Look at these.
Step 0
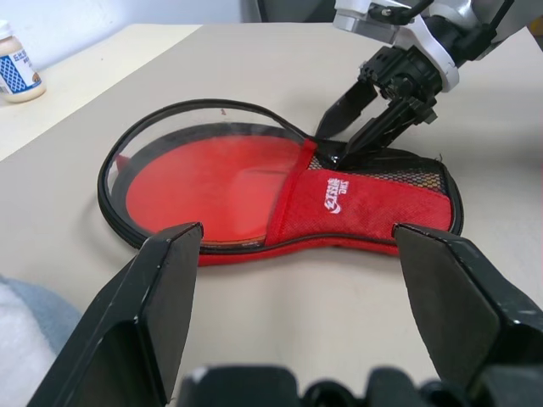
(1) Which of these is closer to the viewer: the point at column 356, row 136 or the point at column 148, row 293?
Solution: Looks like the point at column 148, row 293.
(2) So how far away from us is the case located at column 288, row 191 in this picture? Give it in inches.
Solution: It's roughly 10.0 inches from the lens.
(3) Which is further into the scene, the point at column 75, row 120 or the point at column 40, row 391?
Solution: I think the point at column 75, row 120.
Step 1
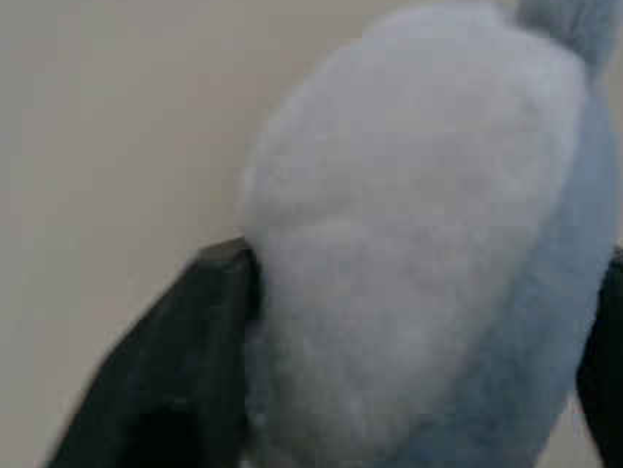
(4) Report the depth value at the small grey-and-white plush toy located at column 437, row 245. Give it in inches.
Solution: I'd estimate 2.9 inches.
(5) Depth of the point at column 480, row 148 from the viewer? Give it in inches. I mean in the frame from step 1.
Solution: 2.9 inches or so.
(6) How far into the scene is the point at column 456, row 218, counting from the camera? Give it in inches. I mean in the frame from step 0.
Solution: Roughly 8.9 inches.
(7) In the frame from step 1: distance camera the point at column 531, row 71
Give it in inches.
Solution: 2.9 inches.
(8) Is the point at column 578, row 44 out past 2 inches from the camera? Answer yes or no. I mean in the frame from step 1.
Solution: yes
